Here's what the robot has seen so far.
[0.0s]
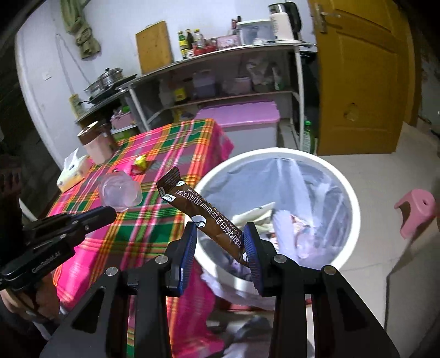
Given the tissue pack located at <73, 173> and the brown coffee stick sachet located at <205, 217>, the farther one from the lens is the tissue pack.
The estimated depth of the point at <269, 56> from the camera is 87 cm.
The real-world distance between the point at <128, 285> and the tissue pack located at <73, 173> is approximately 56 cm.
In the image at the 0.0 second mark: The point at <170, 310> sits 15 cm from the camera.
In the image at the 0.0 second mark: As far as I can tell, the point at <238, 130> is 89 cm from the camera.
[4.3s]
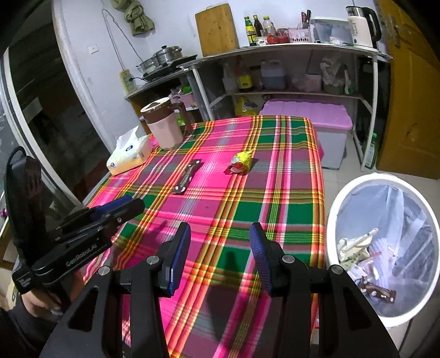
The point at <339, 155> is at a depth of 77 cm.
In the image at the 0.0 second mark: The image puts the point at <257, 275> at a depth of 7 cm.
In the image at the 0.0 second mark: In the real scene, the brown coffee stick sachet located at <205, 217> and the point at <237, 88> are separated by 114 cm, point to point.
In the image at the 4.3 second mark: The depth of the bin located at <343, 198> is 19 cm.
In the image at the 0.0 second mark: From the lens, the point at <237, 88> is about 101 cm away.
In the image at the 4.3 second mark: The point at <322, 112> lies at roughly 76 cm from the camera.
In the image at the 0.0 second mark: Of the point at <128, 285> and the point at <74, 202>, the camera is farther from the point at <74, 202>.
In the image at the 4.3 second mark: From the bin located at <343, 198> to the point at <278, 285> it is 20 cm.
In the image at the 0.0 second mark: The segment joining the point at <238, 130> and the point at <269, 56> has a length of 62 cm.
